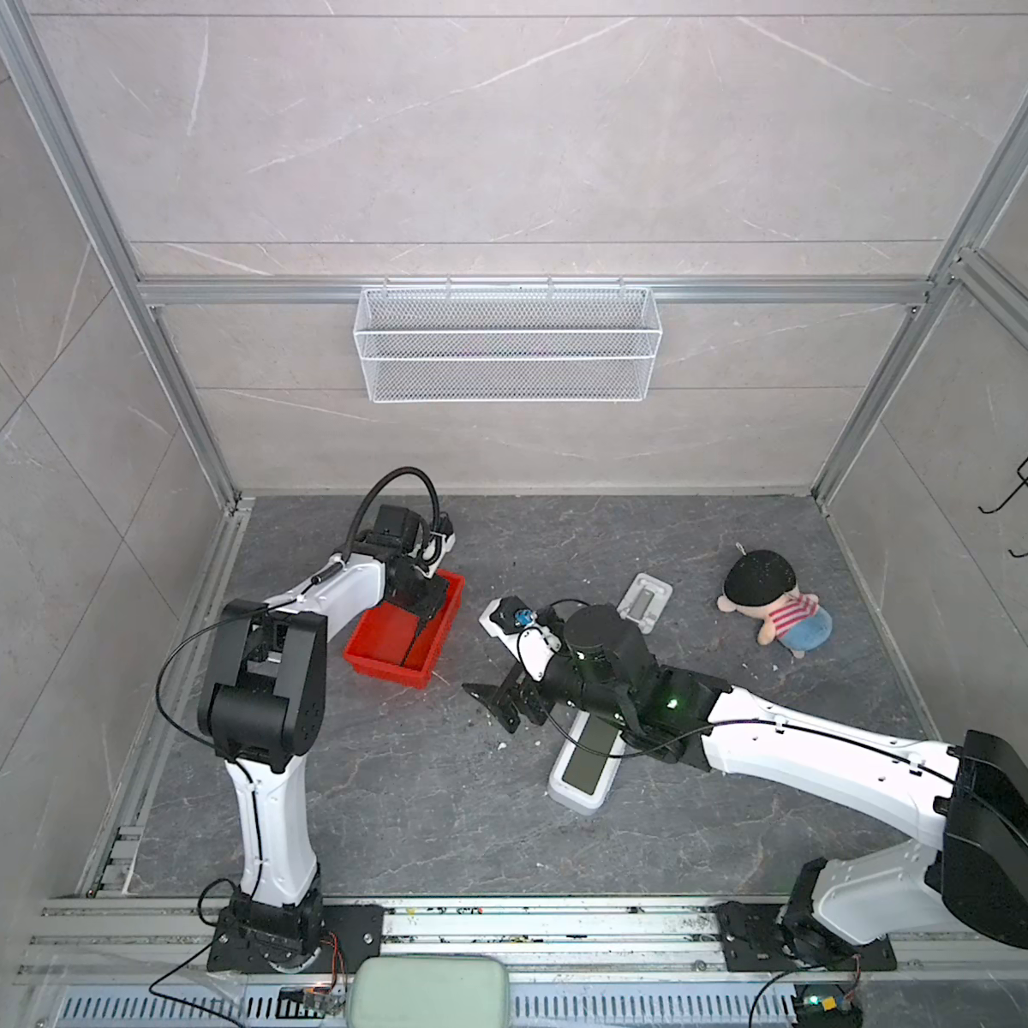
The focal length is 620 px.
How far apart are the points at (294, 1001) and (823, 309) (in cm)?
120.9
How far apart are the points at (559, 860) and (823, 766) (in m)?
0.44
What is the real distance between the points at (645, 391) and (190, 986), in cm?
97.2
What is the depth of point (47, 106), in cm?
74.7
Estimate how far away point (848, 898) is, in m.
0.59
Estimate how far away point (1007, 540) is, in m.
0.86
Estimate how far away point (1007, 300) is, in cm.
80.6
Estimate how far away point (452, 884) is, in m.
0.79
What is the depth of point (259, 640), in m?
0.58
